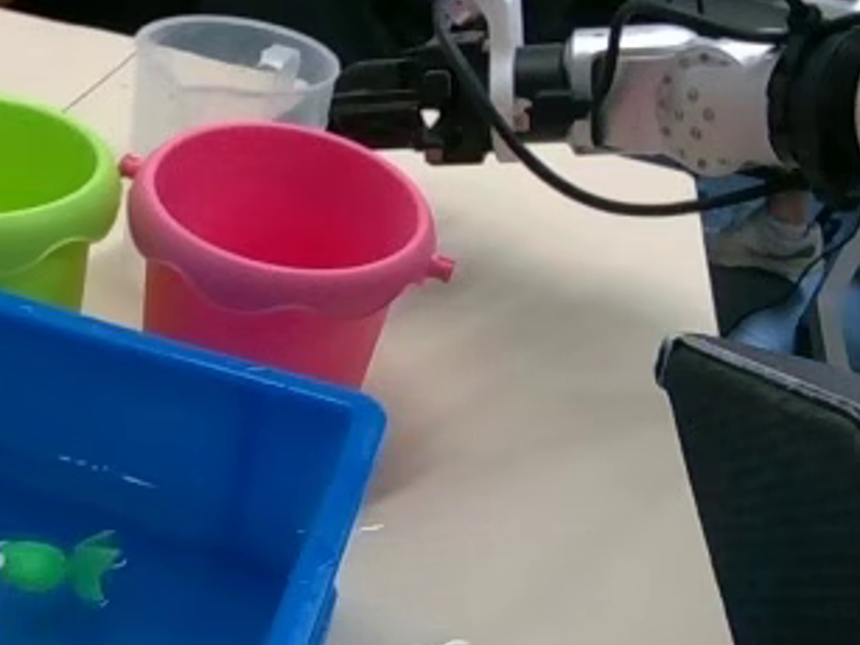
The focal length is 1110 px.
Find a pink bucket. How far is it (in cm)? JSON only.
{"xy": [281, 236], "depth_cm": 45.2}
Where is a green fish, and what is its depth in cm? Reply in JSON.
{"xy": [26, 565], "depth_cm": 32.3}
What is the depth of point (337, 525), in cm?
28.1
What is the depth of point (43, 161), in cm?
44.1
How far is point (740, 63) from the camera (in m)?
0.465
